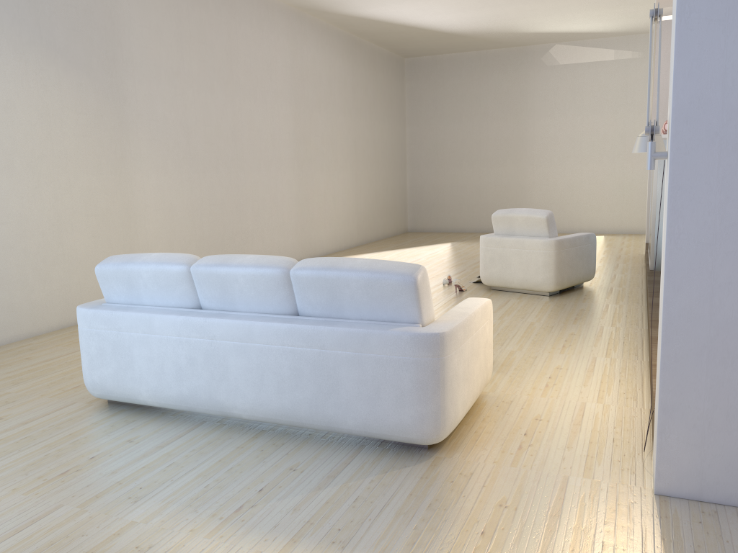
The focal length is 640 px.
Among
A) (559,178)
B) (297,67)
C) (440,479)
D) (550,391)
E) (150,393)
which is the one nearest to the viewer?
(440,479)

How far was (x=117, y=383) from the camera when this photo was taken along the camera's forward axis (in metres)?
3.44

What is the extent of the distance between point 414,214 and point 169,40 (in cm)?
768

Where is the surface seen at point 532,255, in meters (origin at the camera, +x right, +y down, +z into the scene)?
(1.60, -0.20, 6.26)

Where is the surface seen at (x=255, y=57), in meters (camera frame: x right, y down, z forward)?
(-1.44, -2.78, 8.10)

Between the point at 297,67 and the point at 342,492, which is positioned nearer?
the point at 342,492

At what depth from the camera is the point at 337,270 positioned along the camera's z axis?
291 cm

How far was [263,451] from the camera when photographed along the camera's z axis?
2.93m

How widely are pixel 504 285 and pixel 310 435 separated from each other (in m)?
3.90

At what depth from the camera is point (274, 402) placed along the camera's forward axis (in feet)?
10.0

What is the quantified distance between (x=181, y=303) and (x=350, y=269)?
1021 mm

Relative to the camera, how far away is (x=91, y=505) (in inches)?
97.8

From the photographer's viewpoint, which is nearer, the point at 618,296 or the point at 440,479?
the point at 440,479

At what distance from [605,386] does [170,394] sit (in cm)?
242

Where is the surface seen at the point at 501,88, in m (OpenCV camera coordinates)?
(2.60, -3.67, 12.48)

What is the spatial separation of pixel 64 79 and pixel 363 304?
4.04 meters

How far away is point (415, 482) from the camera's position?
2598 millimetres

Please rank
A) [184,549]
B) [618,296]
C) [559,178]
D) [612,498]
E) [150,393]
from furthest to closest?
[559,178] > [618,296] > [150,393] > [612,498] > [184,549]

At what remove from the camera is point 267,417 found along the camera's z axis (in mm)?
3112

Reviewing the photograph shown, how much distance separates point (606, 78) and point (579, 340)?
340 inches

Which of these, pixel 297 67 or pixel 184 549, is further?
pixel 297 67

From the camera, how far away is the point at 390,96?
12.4 m

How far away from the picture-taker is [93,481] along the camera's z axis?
2.69 metres
